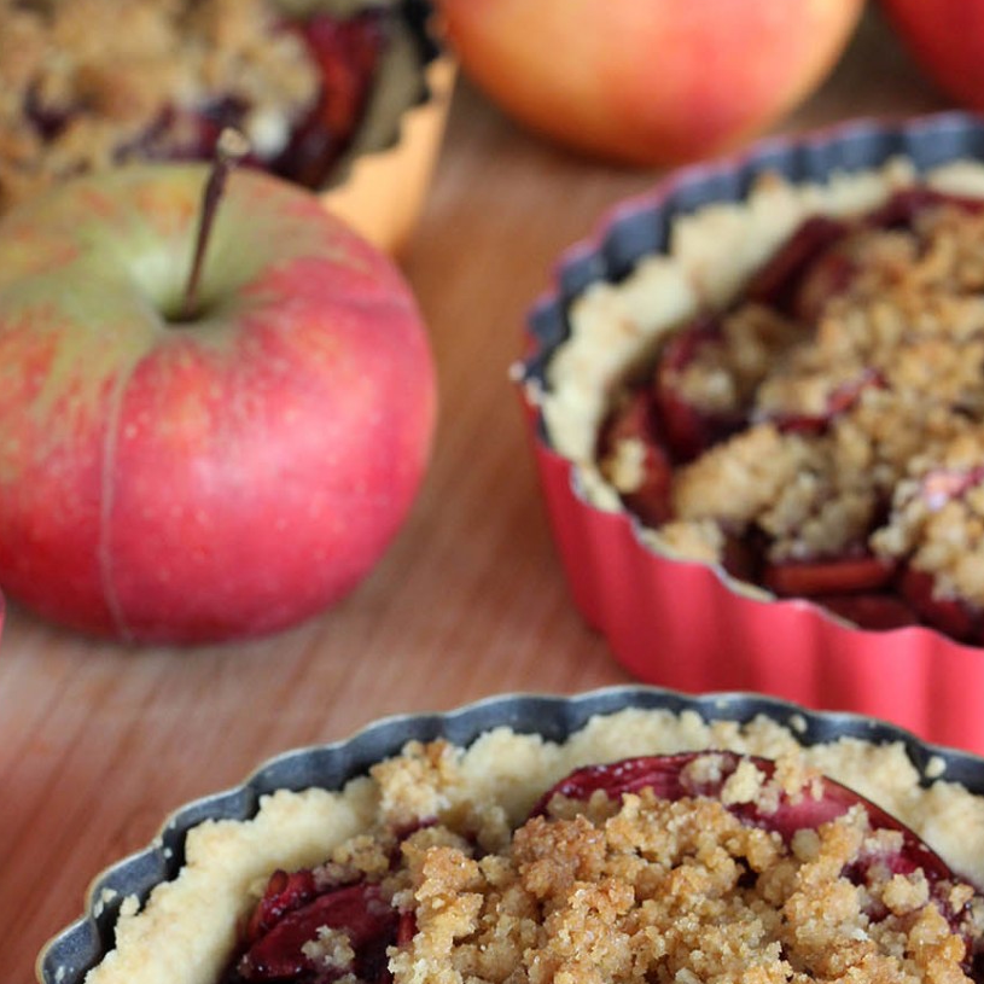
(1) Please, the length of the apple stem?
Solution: My estimate is 2.7 cm.
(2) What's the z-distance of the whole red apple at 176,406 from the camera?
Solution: Looks like 44.0 cm.
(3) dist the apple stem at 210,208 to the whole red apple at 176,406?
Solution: Just about 2.8 cm.
